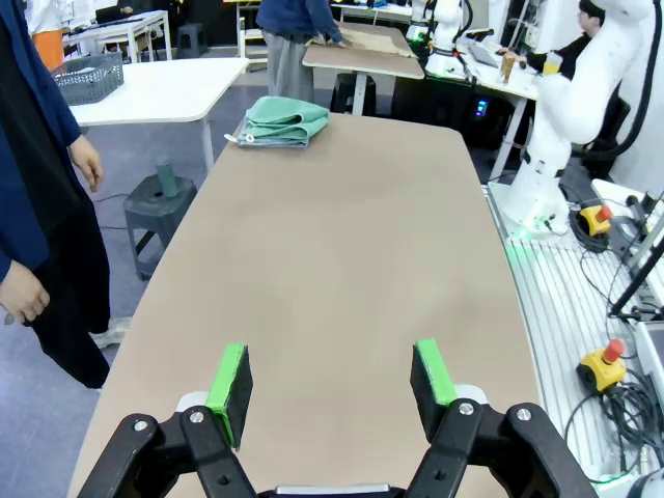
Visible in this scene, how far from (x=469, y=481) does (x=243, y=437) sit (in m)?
0.277

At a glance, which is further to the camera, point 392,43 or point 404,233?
point 392,43

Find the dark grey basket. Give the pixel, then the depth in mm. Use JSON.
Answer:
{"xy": [91, 78], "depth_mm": 1017}

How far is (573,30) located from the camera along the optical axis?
247.2cm

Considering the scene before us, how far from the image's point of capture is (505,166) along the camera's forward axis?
2.571 meters

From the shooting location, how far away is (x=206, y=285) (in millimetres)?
557

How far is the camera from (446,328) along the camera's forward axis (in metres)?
0.532

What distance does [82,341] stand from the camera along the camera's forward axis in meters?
0.902

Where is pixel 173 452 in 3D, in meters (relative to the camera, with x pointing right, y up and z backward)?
(-0.044, -0.056, -0.090)

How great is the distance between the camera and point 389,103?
2905mm

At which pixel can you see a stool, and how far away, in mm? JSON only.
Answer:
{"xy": [158, 202], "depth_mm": 1405}

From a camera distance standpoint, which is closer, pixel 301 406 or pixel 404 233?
pixel 301 406

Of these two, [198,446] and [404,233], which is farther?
[404,233]

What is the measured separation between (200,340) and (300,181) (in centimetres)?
39.9

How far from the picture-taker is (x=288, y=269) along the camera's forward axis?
59.3cm

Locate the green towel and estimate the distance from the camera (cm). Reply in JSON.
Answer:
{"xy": [278, 118], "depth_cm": 86.1}

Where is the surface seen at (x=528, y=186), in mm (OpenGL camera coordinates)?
(508, 180, -863)

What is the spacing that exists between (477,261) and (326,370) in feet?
1.111

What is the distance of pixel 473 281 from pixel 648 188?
269.5 cm

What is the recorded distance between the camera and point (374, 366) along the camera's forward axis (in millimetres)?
484
